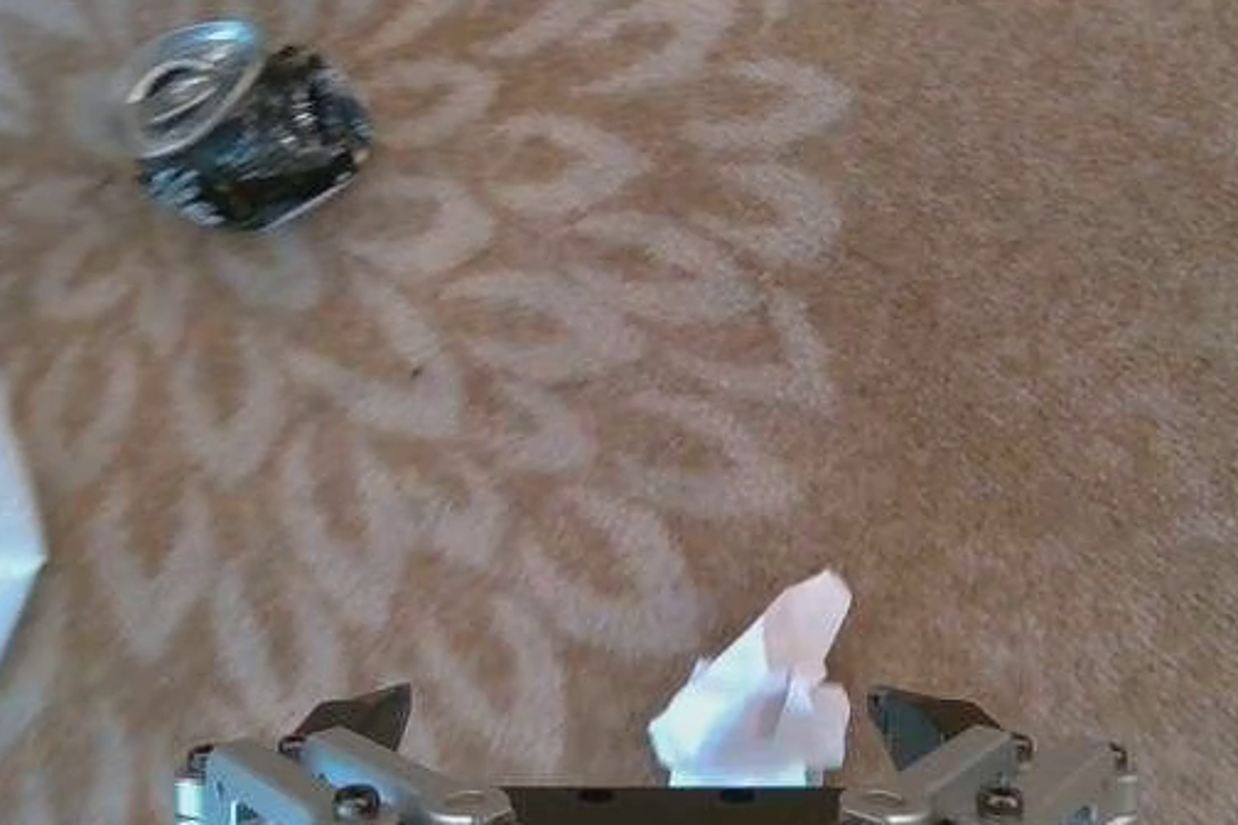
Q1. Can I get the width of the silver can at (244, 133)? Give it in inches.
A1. 2.7 in.

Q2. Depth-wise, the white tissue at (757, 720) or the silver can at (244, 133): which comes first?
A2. The white tissue.

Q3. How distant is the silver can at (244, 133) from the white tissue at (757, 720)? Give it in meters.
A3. 0.226 m.

